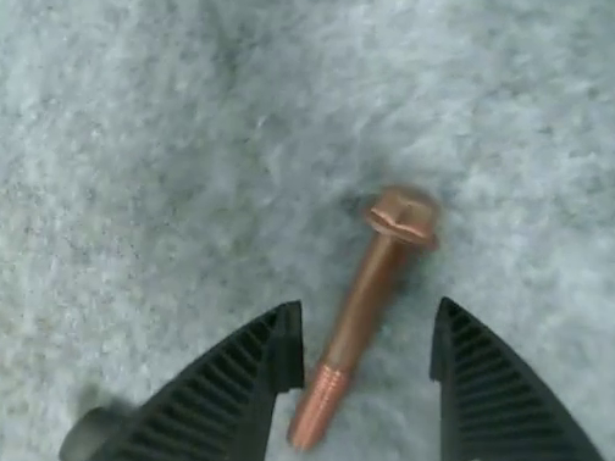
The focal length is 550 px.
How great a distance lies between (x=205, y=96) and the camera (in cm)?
15.2

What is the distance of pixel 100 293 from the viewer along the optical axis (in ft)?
0.557

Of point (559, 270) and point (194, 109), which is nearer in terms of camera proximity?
point (559, 270)

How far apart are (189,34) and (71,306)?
3.52 inches

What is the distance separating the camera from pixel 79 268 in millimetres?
171

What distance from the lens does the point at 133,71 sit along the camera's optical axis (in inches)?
6.22

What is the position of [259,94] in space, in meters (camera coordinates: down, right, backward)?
(-0.036, -0.013, -0.148)

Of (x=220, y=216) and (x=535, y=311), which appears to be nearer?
(x=535, y=311)

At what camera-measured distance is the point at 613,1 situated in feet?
0.396

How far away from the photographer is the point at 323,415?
14.5 cm

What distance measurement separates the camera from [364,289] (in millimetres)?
135

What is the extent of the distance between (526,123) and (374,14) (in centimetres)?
4.6

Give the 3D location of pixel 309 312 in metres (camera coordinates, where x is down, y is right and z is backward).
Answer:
(0.022, 0.001, -0.150)

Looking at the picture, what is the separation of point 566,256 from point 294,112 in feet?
0.253

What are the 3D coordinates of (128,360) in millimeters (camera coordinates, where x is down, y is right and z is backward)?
(39, -54, -170)

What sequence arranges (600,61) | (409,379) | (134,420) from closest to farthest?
1. (134,420)
2. (600,61)
3. (409,379)

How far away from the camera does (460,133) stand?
0.133 meters

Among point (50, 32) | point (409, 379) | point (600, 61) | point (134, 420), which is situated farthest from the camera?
point (50, 32)

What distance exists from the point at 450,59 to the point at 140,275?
0.105 m

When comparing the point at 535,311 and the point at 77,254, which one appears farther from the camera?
the point at 77,254

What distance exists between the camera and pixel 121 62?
0.521 ft

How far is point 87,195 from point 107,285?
28 mm

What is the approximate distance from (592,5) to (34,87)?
0.153m
